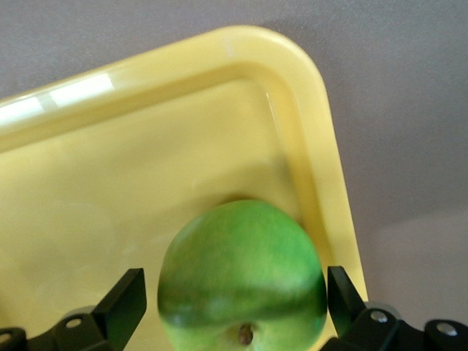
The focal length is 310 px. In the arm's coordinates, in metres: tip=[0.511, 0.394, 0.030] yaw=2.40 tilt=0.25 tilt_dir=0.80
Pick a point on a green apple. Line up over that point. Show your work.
Green apple: pixel (241, 286)
Where the gripper would land: (236, 273)
Error right in the picture: about 0.005 m
Error up in the picture: about 0.023 m (measured in the arm's xy plane; from this camera angle, the point appears below the landing spot)
Picture right, in the arm's axes = (cos(yaw), sin(yaw)) = (cos(2.40), sin(2.40)) = (-0.737, 0.675)
Picture up, in the arm's axes = (-sin(yaw), cos(yaw)) = (-0.675, -0.737)
Move = error right * picture right + error up * picture up = 0.005 * (-0.737, 0.675) + 0.023 * (-0.675, -0.737) = (-0.019, -0.014) m
New position = tip + move = (0.511, 0.394) + (-0.019, -0.014) = (0.492, 0.380) m
Distance to move = sqrt((-0.019)^2 + (-0.014)^2) = 0.024 m
Lined up before moving (within 0.02 m)? 0.024 >= 0.02, so no
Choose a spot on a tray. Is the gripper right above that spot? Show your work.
Tray: pixel (121, 151)
Where the gripper would land: (236, 273)
Error right in the picture: about -0.063 m
Error up in the picture: about 0.059 m
Picture right, in the arm's axes = (cos(yaw), sin(yaw)) = (cos(2.40), sin(2.40)) = (-0.737, 0.675)
Picture up, in the arm's axes = (-sin(yaw), cos(yaw)) = (-0.675, -0.737)
Move = error right * picture right + error up * picture up = -0.063 * (-0.737, 0.675) + 0.059 * (-0.675, -0.737) = (0.007, -0.086) m
New position = tip + move = (0.511, 0.394) + (0.007, -0.086) = (0.518, 0.308) m
Distance to move = sqrt(0.007^2 + (-0.086)^2) = 0.086 m
Lined up (within 0.02 m)? 0.086 >= 0.02, so no
